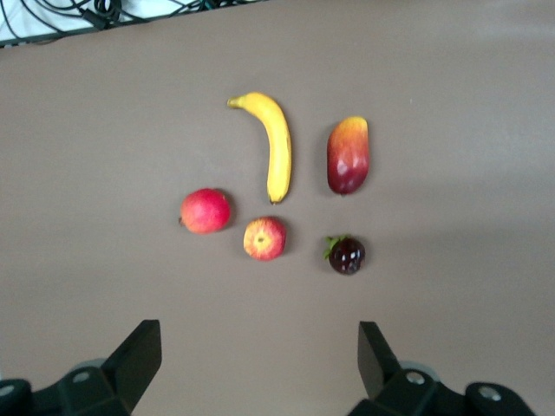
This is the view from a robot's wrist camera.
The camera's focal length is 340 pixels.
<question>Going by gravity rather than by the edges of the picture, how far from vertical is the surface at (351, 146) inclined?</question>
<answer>Around 80 deg</answer>
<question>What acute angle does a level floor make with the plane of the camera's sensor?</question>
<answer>Around 9 deg</answer>
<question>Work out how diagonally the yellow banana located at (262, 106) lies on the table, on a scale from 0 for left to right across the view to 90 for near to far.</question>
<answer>Around 65 deg</answer>
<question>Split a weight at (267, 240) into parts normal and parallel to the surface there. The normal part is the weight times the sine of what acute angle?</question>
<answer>Around 84 deg</answer>
